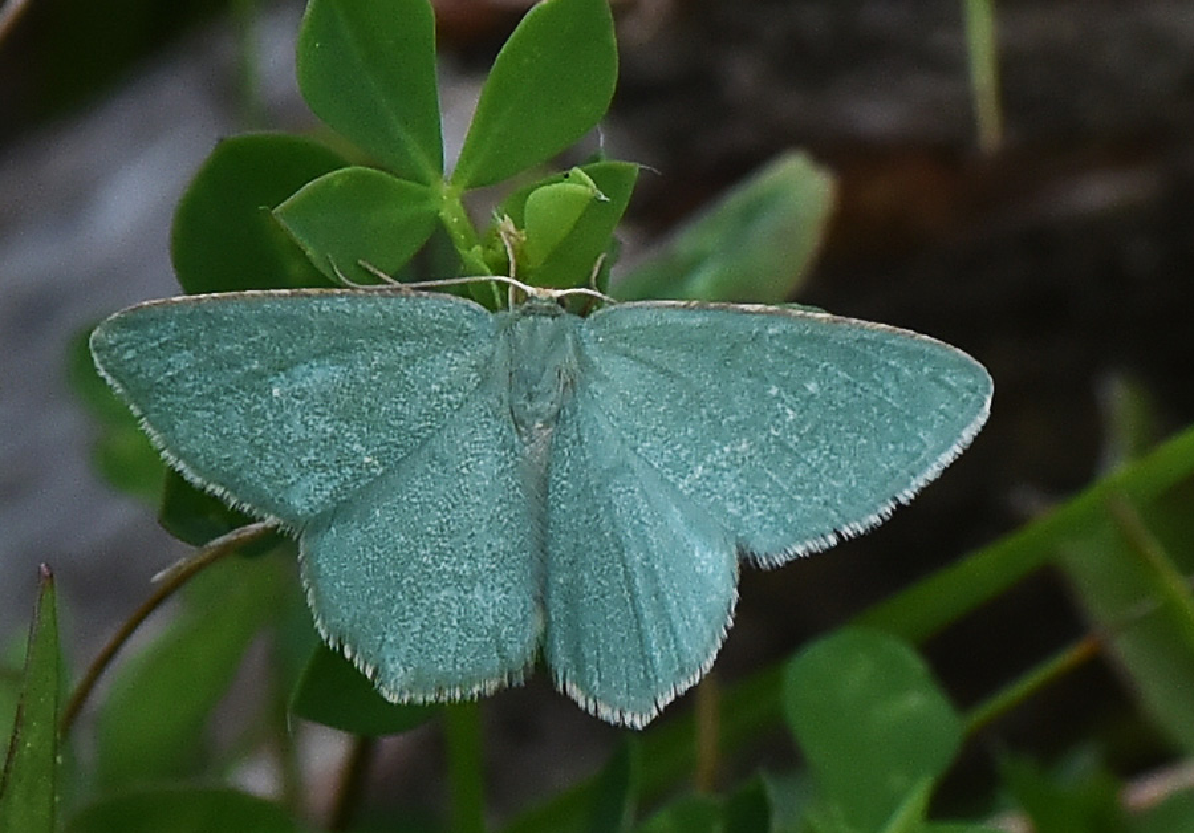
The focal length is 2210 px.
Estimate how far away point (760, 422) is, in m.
0.07
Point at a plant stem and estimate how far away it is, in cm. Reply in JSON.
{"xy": [154, 604], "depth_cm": 6.8}
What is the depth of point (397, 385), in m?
0.07
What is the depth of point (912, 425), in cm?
6.5
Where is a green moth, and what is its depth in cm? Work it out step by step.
Pixel: (536, 466)
Opposite edges: (158, 446), (928, 479)
Size in pixels = √((928 − 158)² + (479 − 446)²) = 771 px
Actual size ≈ 2.3 cm
Distance = focal length × actual size ÷ size in pixels = 2210 × 2.3 ÷ 771 = 6.6 cm
